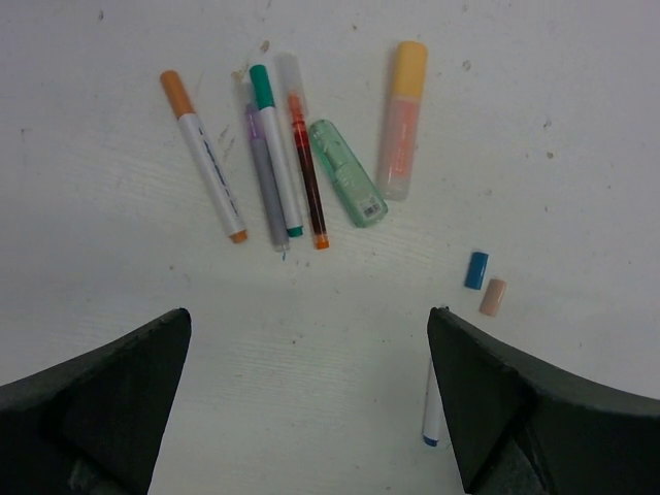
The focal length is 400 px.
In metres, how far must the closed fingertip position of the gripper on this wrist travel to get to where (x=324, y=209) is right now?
0.163

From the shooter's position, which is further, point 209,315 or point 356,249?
point 356,249

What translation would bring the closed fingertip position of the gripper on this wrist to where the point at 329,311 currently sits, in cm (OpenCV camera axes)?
(0.3, 2.2, 15.7)

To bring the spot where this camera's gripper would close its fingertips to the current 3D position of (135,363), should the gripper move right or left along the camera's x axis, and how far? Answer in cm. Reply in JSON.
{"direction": "left", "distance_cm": 4.4}

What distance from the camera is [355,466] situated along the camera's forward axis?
1.031 ft

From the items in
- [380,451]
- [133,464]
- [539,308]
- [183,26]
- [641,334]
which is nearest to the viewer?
[133,464]

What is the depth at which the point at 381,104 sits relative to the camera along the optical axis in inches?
12.22

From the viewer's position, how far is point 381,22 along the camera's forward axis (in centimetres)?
30.9

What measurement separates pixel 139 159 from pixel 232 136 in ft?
0.209

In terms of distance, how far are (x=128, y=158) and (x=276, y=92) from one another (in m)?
0.112

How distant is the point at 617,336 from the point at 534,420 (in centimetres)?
37.9

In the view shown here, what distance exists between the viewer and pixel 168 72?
0.266 metres

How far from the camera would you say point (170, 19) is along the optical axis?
0.891 ft

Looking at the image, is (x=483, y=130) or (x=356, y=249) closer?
(x=356, y=249)

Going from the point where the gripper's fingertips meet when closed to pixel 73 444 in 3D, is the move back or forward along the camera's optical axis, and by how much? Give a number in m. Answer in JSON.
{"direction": "back", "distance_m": 0.069}

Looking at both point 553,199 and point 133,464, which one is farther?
point 553,199

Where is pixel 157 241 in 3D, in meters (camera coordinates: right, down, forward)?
(-0.122, -0.006, 0.273)

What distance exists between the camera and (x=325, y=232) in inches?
11.65

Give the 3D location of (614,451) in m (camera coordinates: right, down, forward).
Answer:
(0.039, 0.028, 0.056)

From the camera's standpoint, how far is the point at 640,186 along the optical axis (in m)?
0.378

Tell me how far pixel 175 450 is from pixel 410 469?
7.25 inches

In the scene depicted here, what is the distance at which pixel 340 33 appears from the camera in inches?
11.86

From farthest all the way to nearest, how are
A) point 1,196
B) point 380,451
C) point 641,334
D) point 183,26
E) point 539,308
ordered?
point 641,334 → point 539,308 → point 380,451 → point 183,26 → point 1,196

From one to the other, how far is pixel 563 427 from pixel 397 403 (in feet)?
0.889

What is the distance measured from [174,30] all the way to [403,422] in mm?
337

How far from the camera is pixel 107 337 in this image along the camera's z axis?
268mm

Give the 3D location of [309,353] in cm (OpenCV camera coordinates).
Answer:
(-2.0, 7.7, 30.3)
